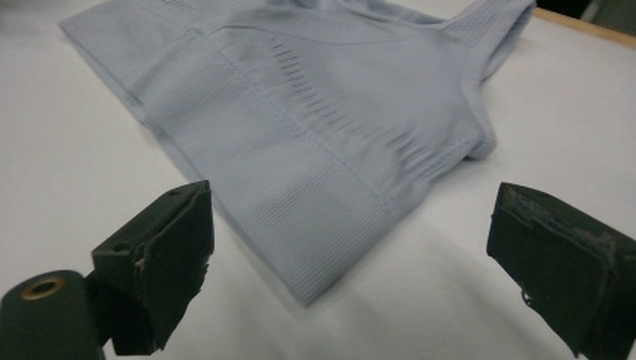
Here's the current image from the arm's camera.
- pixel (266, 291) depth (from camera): 13.3 centimetres.
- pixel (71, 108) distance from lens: 20.7 centimetres.
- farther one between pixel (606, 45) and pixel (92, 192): Pixel (606, 45).
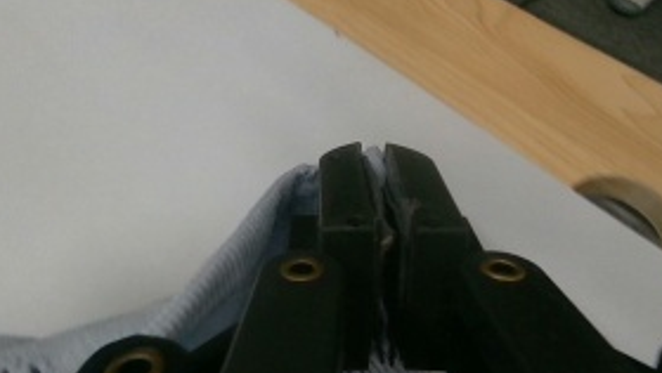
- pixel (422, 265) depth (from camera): 8.1 centimetres.
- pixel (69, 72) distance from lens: 24.5 centimetres.
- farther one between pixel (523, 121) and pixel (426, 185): Pixel (523, 121).
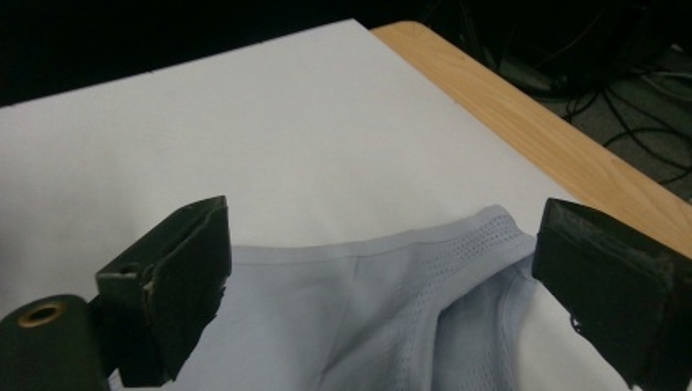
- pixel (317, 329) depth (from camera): 16.9 centimetres.
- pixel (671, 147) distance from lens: 123.8 centimetres.
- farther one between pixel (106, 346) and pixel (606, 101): Pixel (606, 101).
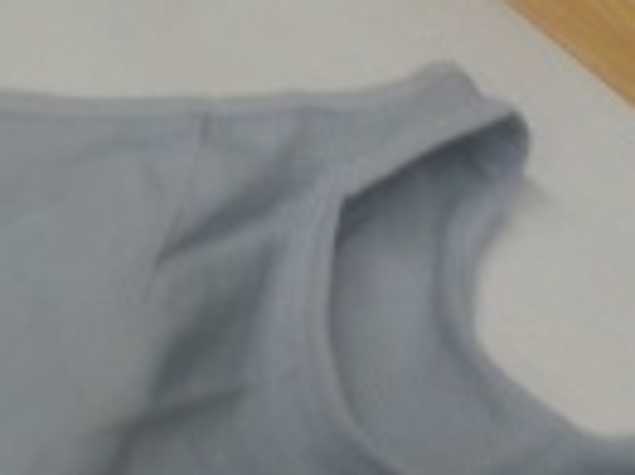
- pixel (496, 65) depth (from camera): 43.1 centimetres.
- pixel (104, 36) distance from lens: 39.6 centimetres.
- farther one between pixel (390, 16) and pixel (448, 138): Pixel (390, 16).
